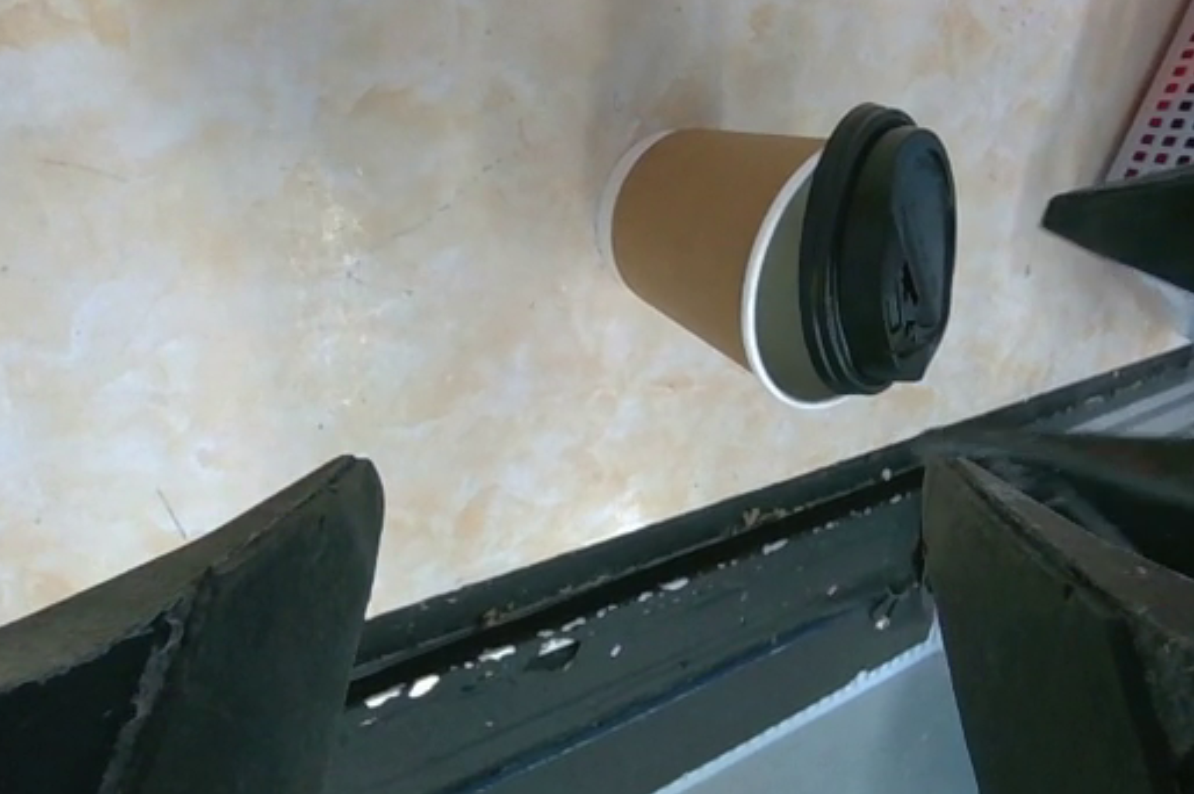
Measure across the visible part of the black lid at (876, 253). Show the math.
Physical size ≈ 8.4 cm
Endpoints: (865, 393), (889, 111)
Size in the image = √((889 − 865)² + (393 − 111)²) = 283 px
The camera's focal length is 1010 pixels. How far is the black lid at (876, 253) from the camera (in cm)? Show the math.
Depth = focal length × physical size ÷ size in the image = 1010 × 8.4 ÷ 283 = 30.0 cm
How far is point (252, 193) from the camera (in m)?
0.279
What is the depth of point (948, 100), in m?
0.467
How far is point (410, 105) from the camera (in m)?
0.300
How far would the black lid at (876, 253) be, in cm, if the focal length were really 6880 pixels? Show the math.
Depth = focal length × physical size ÷ size in the image = 6880 × 8.4 ÷ 283 = 204.2 cm
